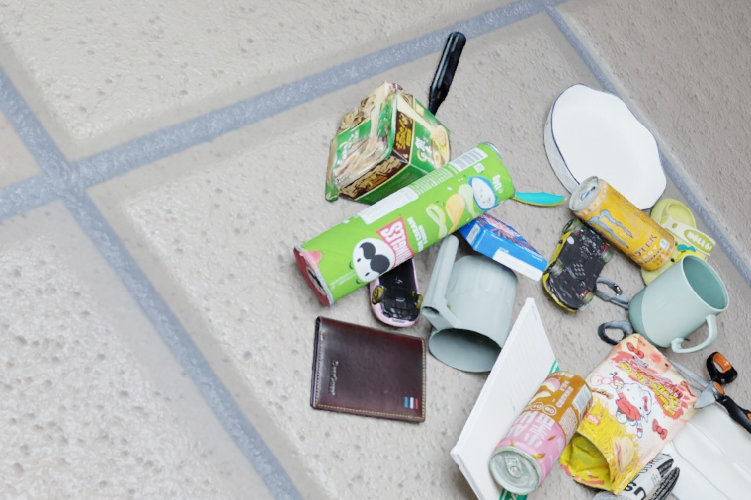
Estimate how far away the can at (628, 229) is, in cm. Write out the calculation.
Opposite edges: (576, 186), (669, 259)
Physical size parallel to the image plane: about 15.4 cm
Size in the image = sqrt((669 - 576)^2 + (259 - 186)^2) = 118 px
Focal length: about 910 px
Distance from the camera = focal length * physical size / size in the image = 910 * 15.4 / 118 = 118.8 cm
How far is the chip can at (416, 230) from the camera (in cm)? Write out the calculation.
Opposite edges: (306, 281), (506, 169)
Physical size parallel to the image plane: about 23.9 cm
Size in the image = sqrt((506 - 306)^2 + (281 - 169)^2) = 229 px
Distance from the camera = focal length * physical size / size in the image = 910 * 23.9 / 229 = 95.0 cm
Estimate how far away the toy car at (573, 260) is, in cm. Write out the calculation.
Opposite edges: (593, 230), (557, 305)
Physical size parallel to the image plane: about 10.5 cm
Size in the image = sqrt((593 - 557)^2 + (305 - 230)^2) = 83 px
Distance from the camera = focal length * physical size / size in the image = 910 * 10.5 / 83 = 115.1 cm
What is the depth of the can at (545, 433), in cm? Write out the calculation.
Opposite edges: (580, 376), (501, 488)
Physical size parallel to the image plane: about 14.1 cm
Size in the image = sqrt((580 - 501)^2 + (488 - 376)^2) = 137 px
Distance from the camera = focal length * physical size / size in the image = 910 * 14.1 / 137 = 93.7 cm
